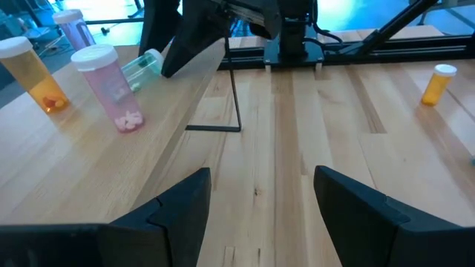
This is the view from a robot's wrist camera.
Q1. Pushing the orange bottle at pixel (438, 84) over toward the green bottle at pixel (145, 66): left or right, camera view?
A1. Left.

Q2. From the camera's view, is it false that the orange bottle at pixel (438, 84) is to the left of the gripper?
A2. Yes.

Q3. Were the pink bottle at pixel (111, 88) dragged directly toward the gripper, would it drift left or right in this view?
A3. Right.

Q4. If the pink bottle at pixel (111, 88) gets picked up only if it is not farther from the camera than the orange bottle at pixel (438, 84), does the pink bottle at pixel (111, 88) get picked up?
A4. Yes.

